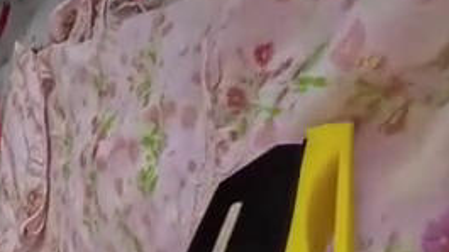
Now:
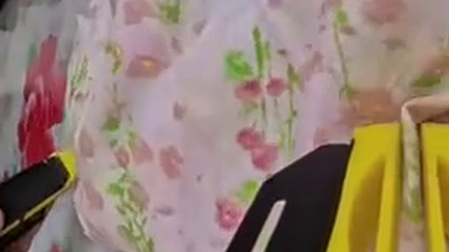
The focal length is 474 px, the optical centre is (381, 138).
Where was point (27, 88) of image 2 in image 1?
out of view
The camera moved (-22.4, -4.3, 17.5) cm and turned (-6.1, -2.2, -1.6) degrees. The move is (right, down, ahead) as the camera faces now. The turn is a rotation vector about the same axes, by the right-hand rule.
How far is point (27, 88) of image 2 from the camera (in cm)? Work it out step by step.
Match in image 1: out of view, so can't triangulate
Estimated depth ≈ 53.9 cm
